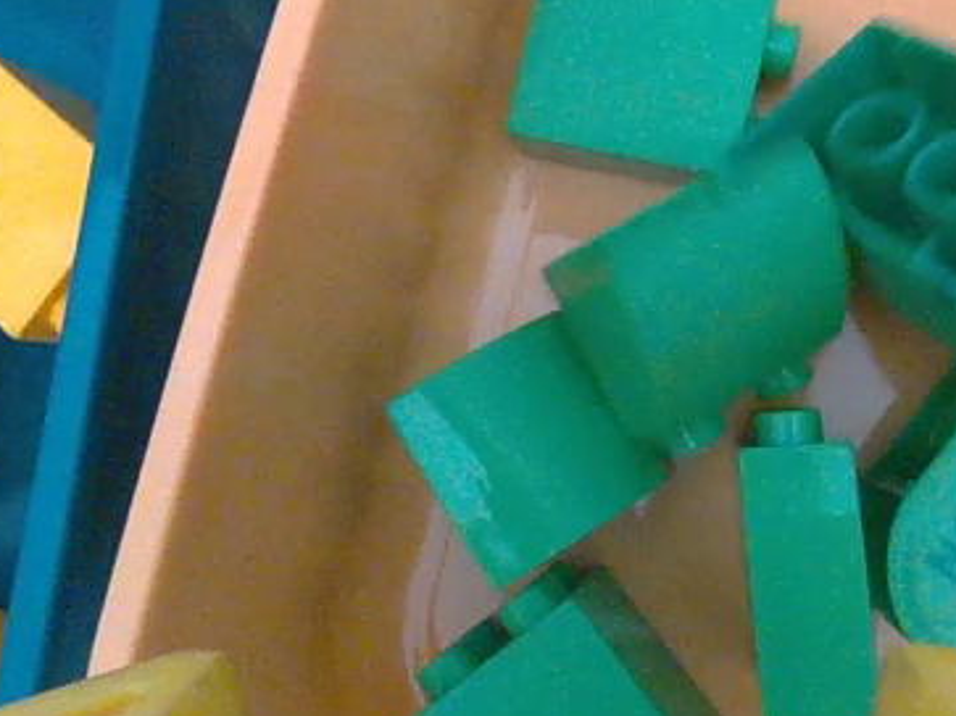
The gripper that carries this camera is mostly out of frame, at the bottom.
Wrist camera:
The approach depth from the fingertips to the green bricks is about 5.2 cm.
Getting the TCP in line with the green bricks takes 2.0 cm right and 1.6 cm up.
